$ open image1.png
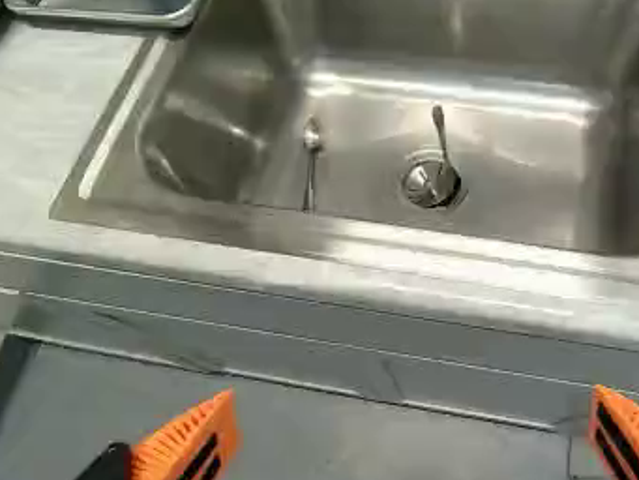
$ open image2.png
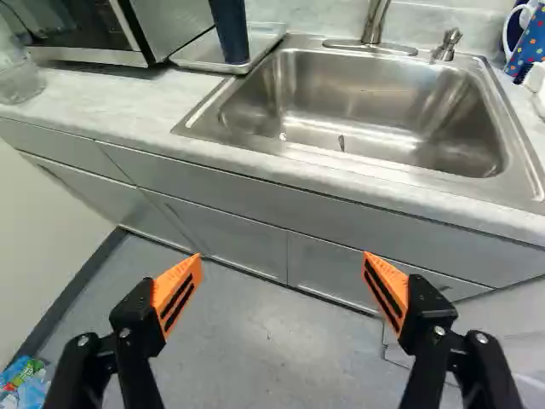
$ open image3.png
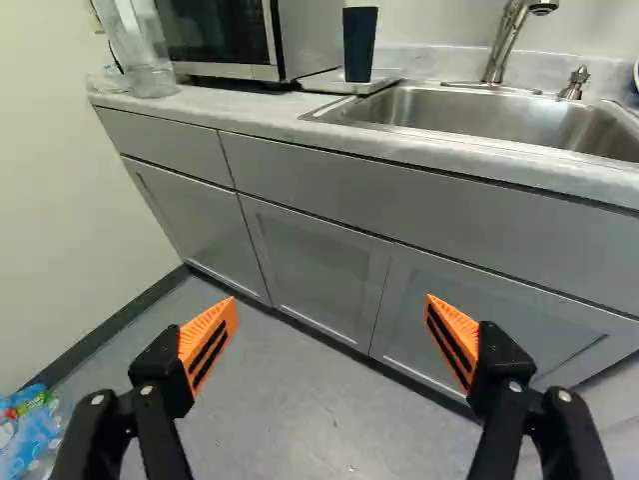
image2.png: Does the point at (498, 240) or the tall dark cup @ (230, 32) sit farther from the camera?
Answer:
the tall dark cup @ (230, 32)
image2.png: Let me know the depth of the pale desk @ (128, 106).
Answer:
0.456 m
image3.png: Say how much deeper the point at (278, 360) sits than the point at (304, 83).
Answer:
0.338 m
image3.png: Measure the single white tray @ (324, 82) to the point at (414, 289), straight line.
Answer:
0.603 m
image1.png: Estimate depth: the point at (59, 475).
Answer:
1.281 m
